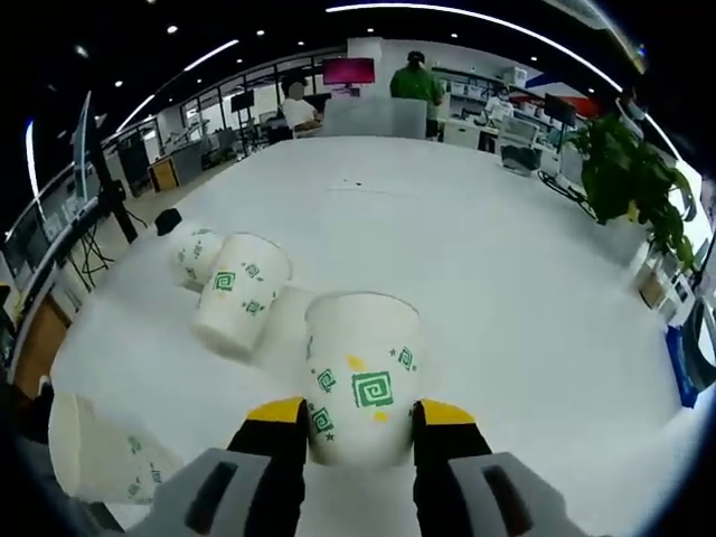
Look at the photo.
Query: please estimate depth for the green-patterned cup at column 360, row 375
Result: 3.7 inches.
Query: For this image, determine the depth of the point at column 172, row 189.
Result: 129.3 inches.
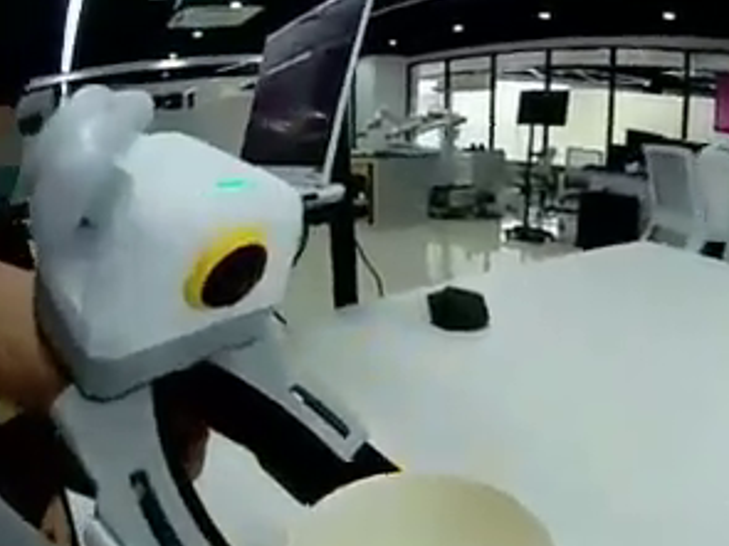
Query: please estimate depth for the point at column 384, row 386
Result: 17.6 inches.
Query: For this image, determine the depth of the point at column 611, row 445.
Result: 13.2 inches.
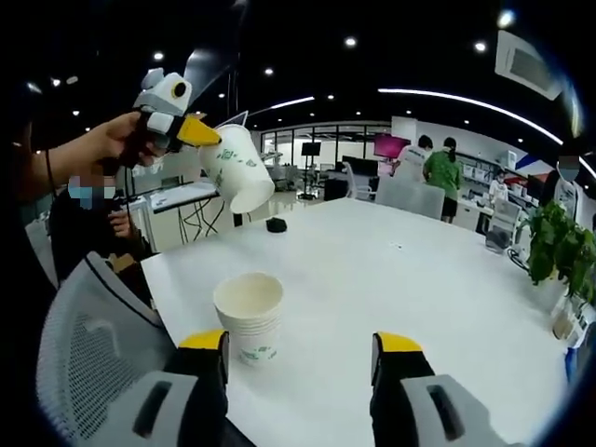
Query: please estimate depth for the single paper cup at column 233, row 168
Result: 6.9 inches.
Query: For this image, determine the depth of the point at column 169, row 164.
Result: 181.5 inches.
